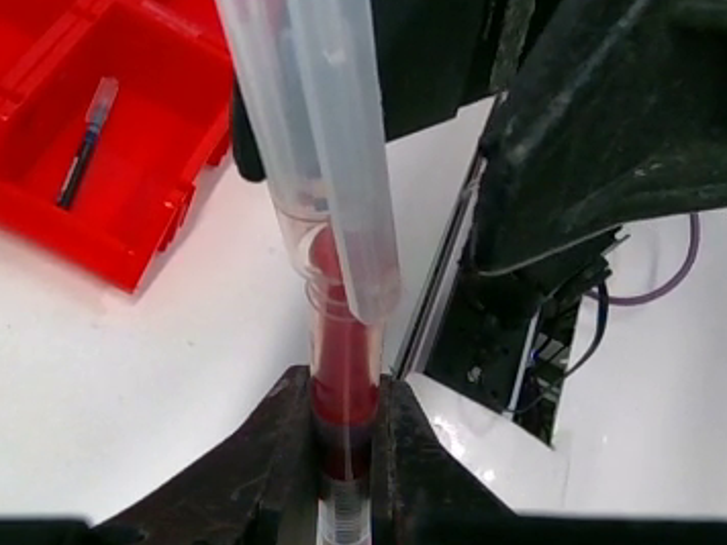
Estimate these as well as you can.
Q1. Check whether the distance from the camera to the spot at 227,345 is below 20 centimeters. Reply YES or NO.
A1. NO

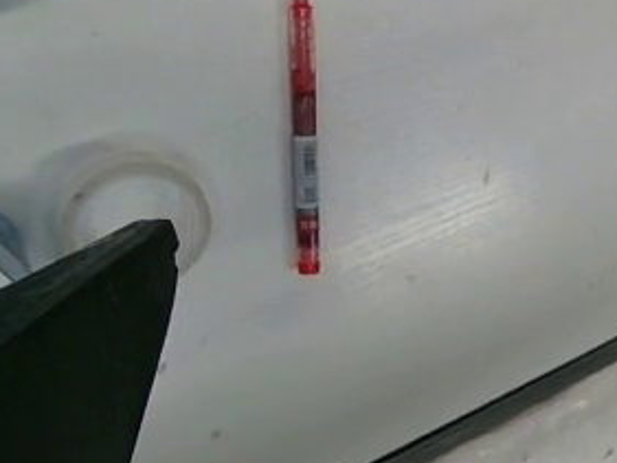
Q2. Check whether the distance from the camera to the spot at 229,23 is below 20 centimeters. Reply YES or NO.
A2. NO

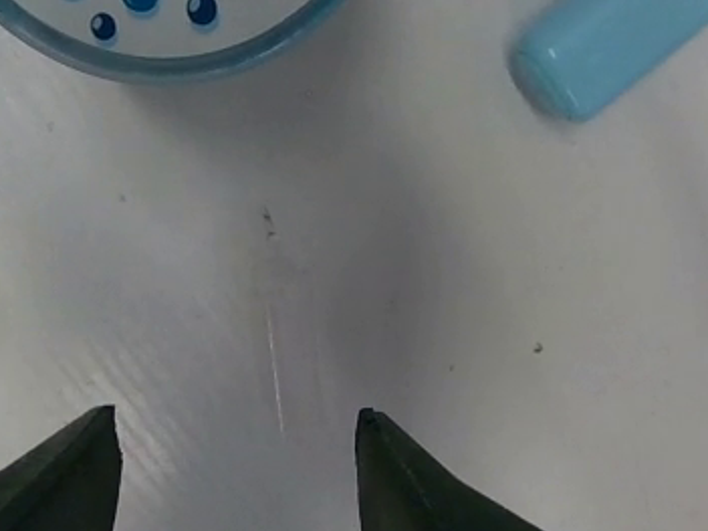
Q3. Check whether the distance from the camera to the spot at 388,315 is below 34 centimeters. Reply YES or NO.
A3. YES

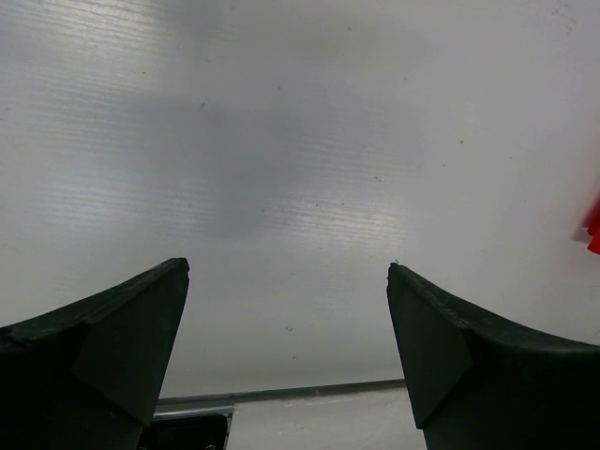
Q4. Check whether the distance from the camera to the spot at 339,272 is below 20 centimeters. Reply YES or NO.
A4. NO

